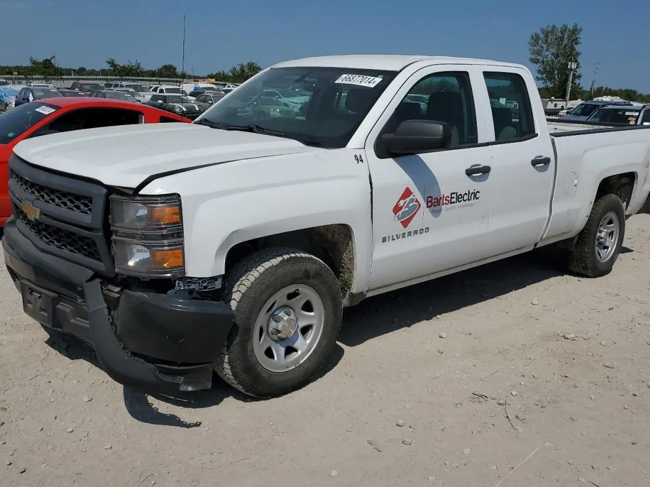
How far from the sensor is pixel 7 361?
4057 millimetres

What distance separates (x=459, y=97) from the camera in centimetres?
468

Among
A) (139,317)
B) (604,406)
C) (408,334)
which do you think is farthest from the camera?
(408,334)

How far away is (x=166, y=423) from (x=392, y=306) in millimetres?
2369

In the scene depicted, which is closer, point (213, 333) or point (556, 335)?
point (213, 333)

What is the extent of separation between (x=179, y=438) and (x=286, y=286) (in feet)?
3.18

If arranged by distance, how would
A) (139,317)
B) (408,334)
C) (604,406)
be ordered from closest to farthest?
1. (139,317)
2. (604,406)
3. (408,334)

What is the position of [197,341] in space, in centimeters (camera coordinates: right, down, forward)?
(-62, 48, 317)

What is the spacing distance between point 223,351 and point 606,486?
200 cm

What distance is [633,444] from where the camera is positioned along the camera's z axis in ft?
11.5

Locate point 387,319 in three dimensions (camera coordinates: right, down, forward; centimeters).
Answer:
(49, 60, 507)

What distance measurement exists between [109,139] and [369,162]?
5.17ft

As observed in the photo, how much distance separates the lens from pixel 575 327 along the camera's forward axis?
202 inches

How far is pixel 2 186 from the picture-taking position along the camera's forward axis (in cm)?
652

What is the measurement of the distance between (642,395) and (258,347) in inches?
96.0

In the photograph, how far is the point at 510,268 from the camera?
668cm

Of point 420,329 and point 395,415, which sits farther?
point 420,329

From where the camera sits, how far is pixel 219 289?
3337 mm

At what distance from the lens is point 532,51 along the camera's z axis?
175 ft

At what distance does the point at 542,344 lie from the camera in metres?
4.76

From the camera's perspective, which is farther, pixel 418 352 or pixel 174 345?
pixel 418 352

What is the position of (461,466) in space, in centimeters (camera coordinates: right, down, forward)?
(68, 112, 324)

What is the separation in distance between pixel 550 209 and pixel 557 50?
5212cm
